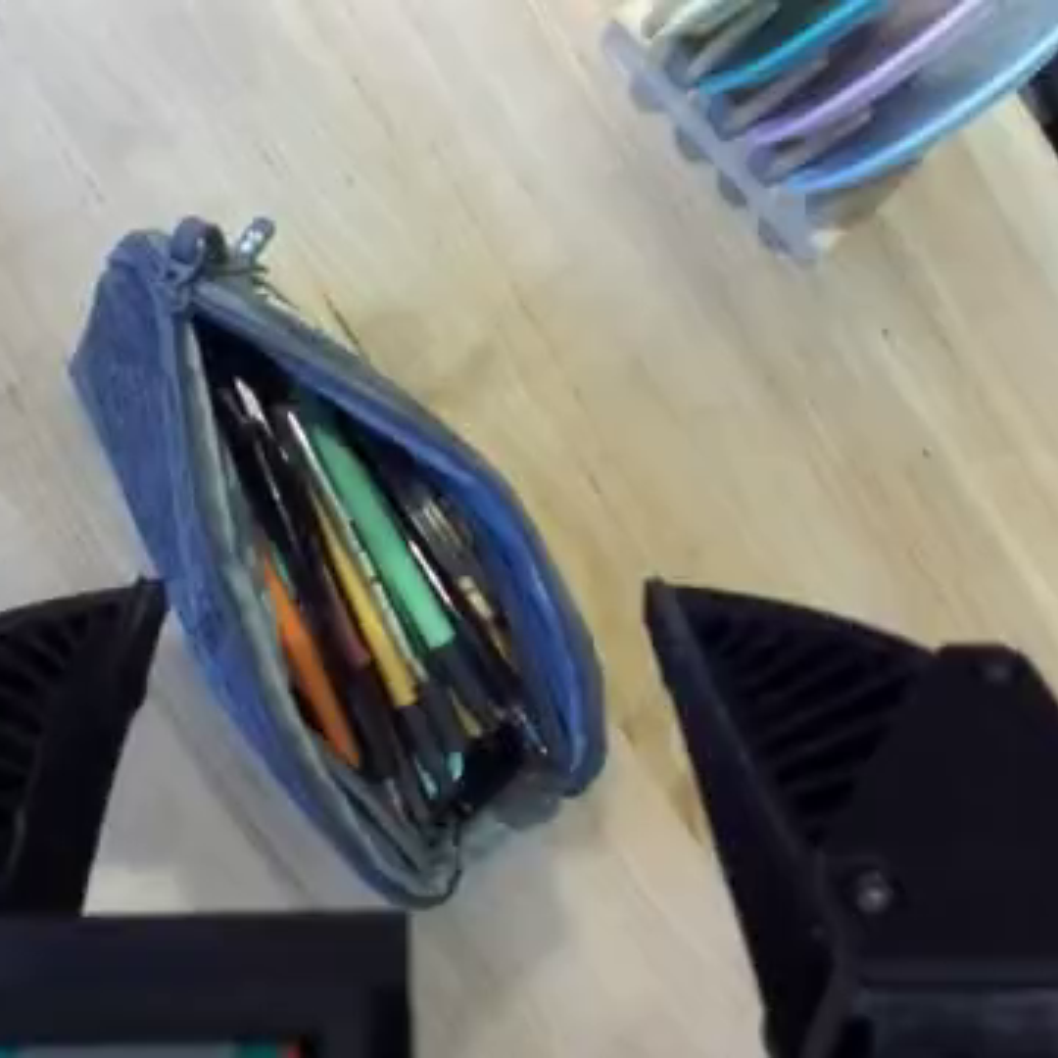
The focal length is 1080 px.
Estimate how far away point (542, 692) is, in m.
0.352
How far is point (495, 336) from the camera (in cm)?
41.8
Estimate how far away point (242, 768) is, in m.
0.386
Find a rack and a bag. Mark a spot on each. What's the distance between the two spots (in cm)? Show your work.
Rack: pixel (745, 180), depth ≈ 43.7 cm
Bag: pixel (177, 442), depth ≈ 31.7 cm
Gap across the image ≈ 23.6 cm
Depth gap = 43.7 - 31.7 = 12.0 cm
Total distance = sqrt(gap across the image^2 + depth gap^2) = sqrt(23.6^2 + 12.0^2) = 26.5 cm
